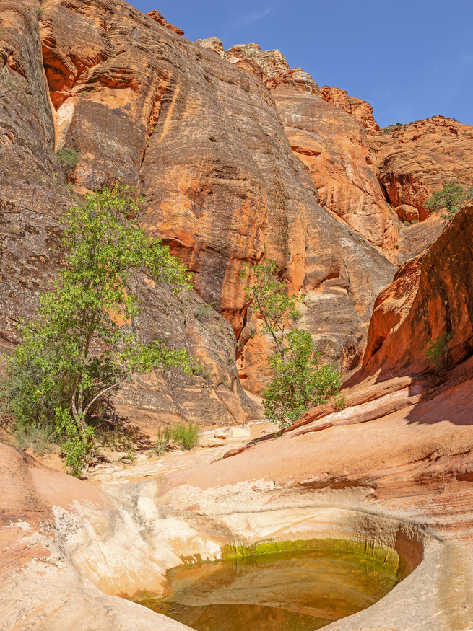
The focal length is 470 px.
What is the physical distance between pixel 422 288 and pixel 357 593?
8282 mm

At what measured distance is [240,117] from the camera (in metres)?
33.1

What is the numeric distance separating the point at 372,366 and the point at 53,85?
21.5 metres

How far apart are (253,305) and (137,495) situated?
46.3 feet

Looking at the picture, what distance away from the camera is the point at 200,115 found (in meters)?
27.6

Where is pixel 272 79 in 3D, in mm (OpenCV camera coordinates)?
(3810, -24660, 49631)

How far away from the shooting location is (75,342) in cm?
1177

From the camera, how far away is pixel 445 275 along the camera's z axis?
10355 mm

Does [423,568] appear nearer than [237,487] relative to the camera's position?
Yes

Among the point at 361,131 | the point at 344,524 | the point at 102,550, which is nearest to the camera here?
the point at 102,550

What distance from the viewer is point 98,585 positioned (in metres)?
5.15

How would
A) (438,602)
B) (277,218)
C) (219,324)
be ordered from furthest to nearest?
(277,218) > (219,324) > (438,602)

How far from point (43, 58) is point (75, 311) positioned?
18.6 m

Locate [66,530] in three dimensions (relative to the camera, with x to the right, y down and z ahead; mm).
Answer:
(-1945, 2473, 5409)

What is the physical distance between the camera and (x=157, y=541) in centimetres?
700

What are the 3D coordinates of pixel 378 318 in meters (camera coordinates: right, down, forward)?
(4.70, 0.10, 15.46)

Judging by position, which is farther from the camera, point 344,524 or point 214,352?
point 214,352

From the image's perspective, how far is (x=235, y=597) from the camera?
563 centimetres

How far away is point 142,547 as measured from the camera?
6524 millimetres

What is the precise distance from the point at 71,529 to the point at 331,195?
3884 centimetres

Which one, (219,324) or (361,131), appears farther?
(361,131)

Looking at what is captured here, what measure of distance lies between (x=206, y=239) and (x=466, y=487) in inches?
784

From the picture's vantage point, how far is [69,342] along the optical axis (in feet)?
38.9
